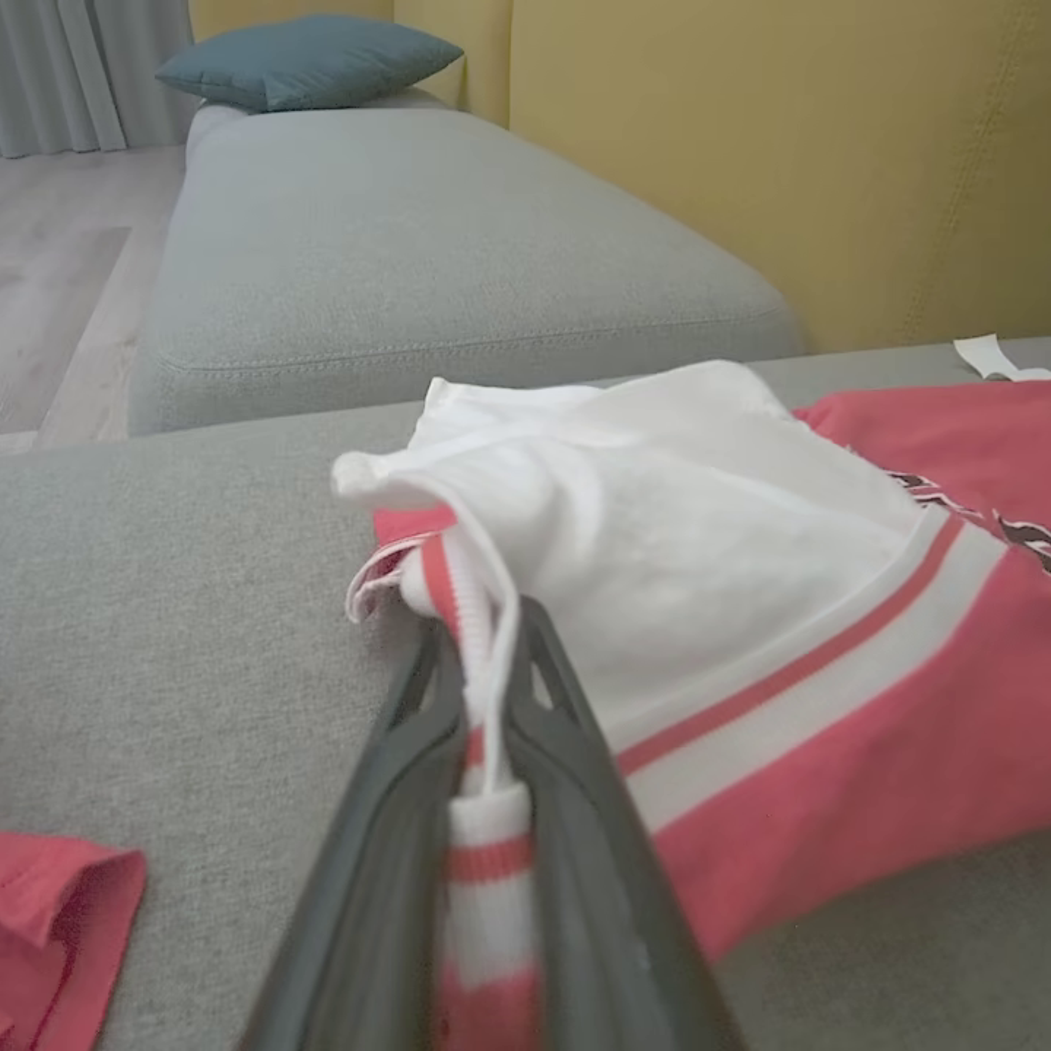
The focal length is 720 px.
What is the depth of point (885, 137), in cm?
53.8
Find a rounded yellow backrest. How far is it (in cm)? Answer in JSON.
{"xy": [958, 162], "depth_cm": 50.0}
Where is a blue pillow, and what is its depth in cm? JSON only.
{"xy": [323, 60], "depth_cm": 134.6}
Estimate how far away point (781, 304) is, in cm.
61.0
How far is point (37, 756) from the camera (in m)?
0.188
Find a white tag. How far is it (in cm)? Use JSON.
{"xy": [978, 348], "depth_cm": 39.8}
